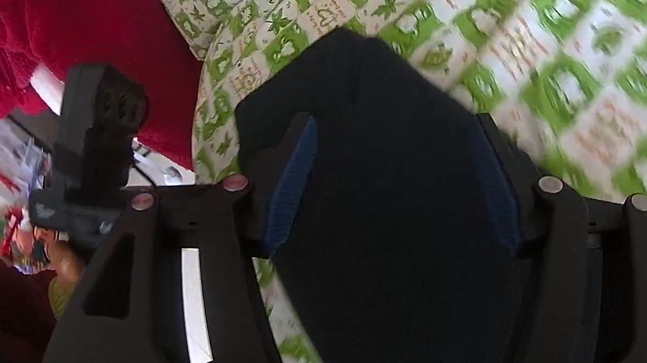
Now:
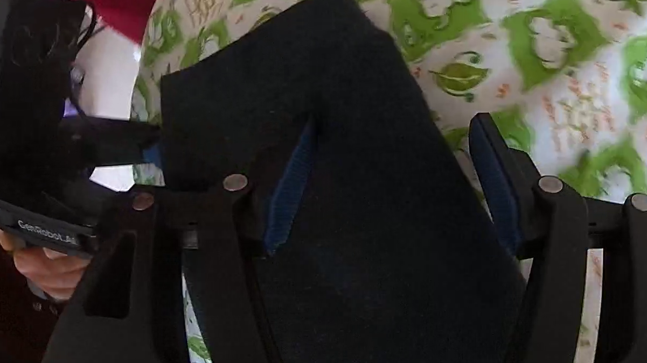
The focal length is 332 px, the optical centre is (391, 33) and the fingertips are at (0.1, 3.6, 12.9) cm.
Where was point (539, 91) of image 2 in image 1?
[486, 46]
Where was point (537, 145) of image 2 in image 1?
[496, 77]
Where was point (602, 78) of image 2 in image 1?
[523, 24]
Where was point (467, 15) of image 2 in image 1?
[429, 24]
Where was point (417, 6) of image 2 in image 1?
[396, 29]
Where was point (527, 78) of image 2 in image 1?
[476, 44]
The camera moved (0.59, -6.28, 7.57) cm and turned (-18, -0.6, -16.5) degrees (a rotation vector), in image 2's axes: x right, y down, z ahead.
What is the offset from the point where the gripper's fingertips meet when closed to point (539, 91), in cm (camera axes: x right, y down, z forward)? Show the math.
In image 1: (486, 46)
Lens distortion: large, but it has little effect on this depth
Without the rotation = (486, 46) rotated by (18, 0.6, 16.5) degrees = (500, -31)
Parallax in y = -31 - 91 = -122 px
Pixels from centre = -31 - 33 = -64 px
Depth = (focal length * move down - pixels from centre * move ahead) / parallax = (332 * (-6.28) - (-64) * 7.57) / (-122) = (-2084.96 - (-484.48)) / (-122) = -1600.48 / (-122) = 13.1 cm
Right of the camera ~ 6.4 cm
Down from the camera ~ 2.5 cm
From the fingertips = (right, down, depth) - fingertips = (6.4, 2.5, 13.1) - (0.1, 3.6, 12.9) = (6.3, -1.1, 0.2) cm
Between the fingers? no
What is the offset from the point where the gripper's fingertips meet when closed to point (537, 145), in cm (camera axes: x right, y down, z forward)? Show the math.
In image 1: (496, 77)
Lens distortion: large, but it has little effect on this depth
Without the rotation = (496, 77) rotated by (18, 0.6, 16.5) degrees = (497, 2)
Parallax in y = 2 - 145 = -143 px
Pixels from centre = 2 - 33 = -31 px
Depth = (focal length * move down - pixels from centre * move ahead) / parallax = (332 * (-6.28) - (-31) * 7.57) / (-143) = (-2084.96 - (-234.67)) / (-143) = -1850.29 / (-143) = 12.9 cm
Right of the camera ~ 6.4 cm
Down from the camera ~ 4.9 cm
From the fingertips = (right, down, depth) - fingertips = (6.4, 4.9, 12.9) - (0.1, 3.6, 12.9) = (6.3, 1.3, 0.0) cm
Between the fingers? no
